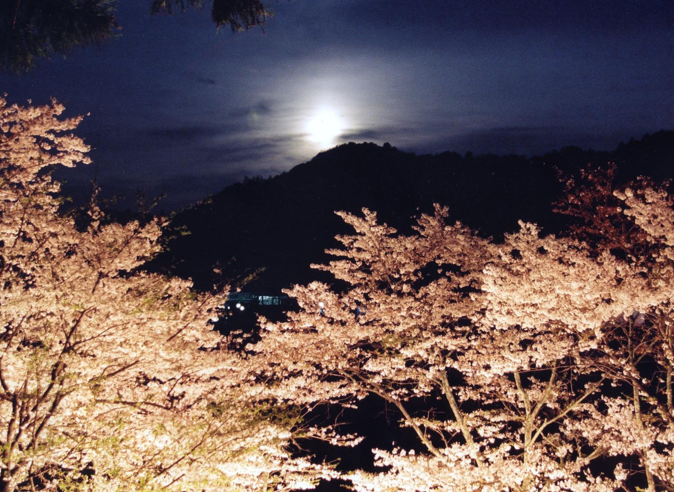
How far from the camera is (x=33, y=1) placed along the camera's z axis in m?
5.54

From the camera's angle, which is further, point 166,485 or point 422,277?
point 422,277

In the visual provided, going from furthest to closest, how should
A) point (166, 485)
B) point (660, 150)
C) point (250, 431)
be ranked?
point (660, 150) → point (250, 431) → point (166, 485)

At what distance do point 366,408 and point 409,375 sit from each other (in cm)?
732

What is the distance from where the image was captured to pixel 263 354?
9.25 metres

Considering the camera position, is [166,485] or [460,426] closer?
[166,485]

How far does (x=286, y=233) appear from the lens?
31.0 metres

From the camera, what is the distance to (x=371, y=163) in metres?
36.7

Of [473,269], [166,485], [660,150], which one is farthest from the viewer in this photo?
[660,150]

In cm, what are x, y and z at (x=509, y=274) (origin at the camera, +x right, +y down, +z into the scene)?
(254, 42, 731)

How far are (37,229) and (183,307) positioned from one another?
195 centimetres

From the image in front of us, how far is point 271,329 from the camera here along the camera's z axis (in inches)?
363

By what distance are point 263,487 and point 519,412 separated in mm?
4477

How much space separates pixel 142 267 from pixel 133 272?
6.69 m

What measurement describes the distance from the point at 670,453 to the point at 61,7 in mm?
8930

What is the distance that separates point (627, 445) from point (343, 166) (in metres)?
32.0

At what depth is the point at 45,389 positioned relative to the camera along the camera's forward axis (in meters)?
5.42

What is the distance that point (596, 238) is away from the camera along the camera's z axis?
11380 millimetres

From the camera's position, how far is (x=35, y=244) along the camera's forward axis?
5.89m

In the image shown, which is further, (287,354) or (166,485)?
(287,354)

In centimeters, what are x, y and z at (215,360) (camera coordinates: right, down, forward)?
(-186, 175, 779)

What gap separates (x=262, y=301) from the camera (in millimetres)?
27557

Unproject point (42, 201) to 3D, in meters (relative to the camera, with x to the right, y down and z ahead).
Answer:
(-3.31, -0.51, 5.83)
